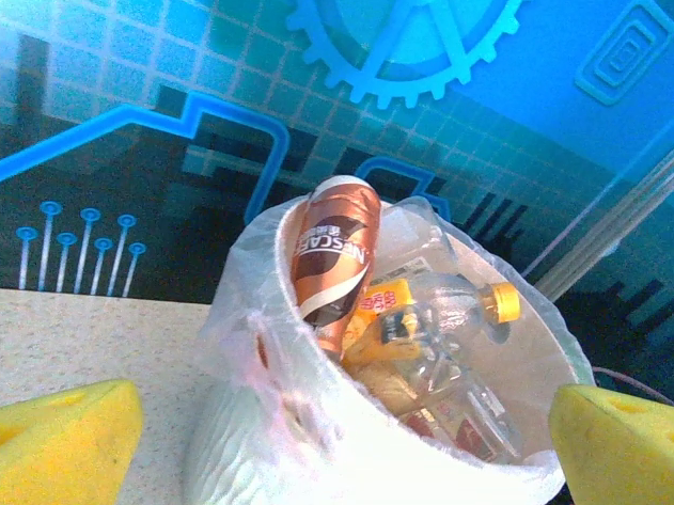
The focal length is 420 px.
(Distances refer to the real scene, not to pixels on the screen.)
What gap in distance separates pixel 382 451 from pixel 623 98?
64.5 centimetres

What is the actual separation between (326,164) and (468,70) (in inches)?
7.92

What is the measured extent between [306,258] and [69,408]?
202 mm

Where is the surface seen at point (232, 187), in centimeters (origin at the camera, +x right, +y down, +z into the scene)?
(-12.4, -7.7, 49.1)

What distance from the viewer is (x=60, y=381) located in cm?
43.1

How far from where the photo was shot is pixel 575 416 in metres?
0.08

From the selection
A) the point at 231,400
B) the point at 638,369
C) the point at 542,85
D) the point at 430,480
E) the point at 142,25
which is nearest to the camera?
the point at 430,480

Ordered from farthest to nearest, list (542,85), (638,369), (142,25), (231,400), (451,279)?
(638,369) > (542,85) > (142,25) > (451,279) > (231,400)

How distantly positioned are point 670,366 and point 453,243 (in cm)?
55.4

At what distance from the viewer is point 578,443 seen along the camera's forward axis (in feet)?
0.27

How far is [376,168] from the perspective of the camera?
0.54 m

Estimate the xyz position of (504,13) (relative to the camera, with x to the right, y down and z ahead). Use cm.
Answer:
(18.5, -26.5, 45.4)

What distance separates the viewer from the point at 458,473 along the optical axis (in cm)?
19.6

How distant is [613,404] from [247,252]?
0.22m

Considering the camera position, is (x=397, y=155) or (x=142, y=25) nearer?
(x=142, y=25)

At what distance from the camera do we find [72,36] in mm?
345

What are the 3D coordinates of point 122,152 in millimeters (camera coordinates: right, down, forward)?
(-219, -102, 421)

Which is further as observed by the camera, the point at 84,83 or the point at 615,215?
the point at 615,215

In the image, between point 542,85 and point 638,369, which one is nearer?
point 542,85

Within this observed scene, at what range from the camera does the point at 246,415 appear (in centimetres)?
27.1

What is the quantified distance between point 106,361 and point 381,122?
1.391 ft

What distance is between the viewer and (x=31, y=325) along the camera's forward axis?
0.46 m

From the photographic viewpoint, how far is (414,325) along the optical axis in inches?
11.49
